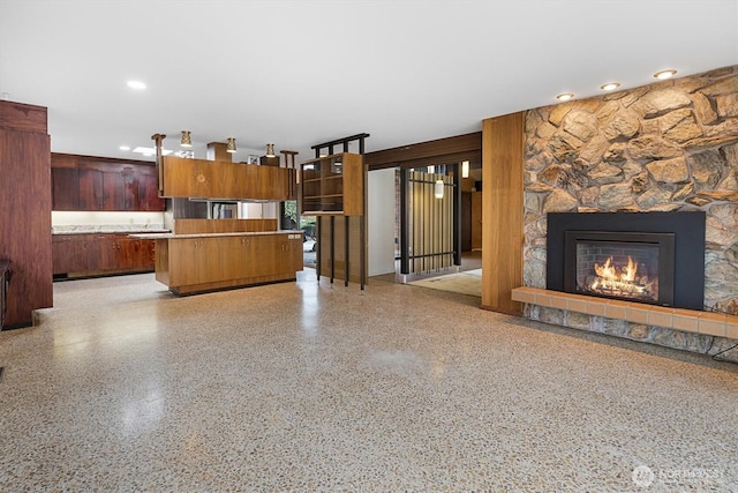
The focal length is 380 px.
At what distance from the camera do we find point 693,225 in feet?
11.1

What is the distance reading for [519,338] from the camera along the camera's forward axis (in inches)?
147

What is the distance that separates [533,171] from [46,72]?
16.3 feet

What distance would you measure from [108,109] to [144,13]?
8.71 feet

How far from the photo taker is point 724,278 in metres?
3.27

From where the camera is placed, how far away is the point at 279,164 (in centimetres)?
758

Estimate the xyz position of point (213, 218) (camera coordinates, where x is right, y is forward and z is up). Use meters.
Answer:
(-2.85, 6.91, 0.51)

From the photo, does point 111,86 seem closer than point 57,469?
No

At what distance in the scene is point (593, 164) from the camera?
3.96 m

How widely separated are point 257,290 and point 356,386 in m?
4.03

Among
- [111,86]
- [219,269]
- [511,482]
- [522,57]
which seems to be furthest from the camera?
[219,269]

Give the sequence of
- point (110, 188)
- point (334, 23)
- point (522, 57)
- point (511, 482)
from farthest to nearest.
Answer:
1. point (110, 188)
2. point (522, 57)
3. point (334, 23)
4. point (511, 482)

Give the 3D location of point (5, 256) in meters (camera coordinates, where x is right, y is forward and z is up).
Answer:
(-3.96, 4.09, -0.11)

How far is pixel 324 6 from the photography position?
2334 millimetres

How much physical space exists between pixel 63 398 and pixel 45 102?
347 cm

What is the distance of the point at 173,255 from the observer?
5.71 meters

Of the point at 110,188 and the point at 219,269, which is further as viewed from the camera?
the point at 110,188

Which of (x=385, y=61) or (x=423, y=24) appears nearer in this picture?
(x=423, y=24)

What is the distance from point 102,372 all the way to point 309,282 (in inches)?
169

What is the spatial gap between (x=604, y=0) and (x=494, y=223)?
9.16 feet

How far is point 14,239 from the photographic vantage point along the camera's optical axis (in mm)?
4133

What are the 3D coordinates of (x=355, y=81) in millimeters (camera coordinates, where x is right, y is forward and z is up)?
(-127, 3590, 1576)

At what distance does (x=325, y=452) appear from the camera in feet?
6.38
